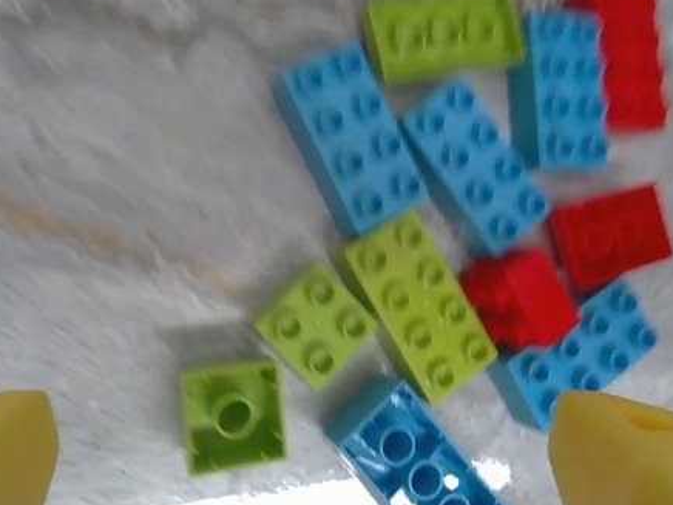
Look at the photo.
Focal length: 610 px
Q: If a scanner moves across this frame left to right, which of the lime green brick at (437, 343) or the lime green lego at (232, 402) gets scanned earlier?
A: The lime green lego.
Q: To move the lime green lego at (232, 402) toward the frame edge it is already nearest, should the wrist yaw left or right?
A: Right.
